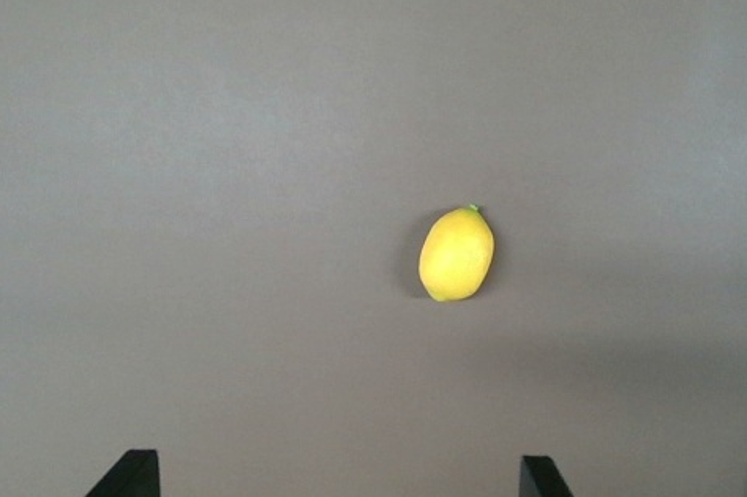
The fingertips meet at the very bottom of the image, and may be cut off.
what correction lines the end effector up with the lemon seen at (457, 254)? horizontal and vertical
right 7.8 centimeters and up 2.9 centimeters
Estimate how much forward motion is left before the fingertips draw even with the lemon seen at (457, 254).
38.0 centimeters
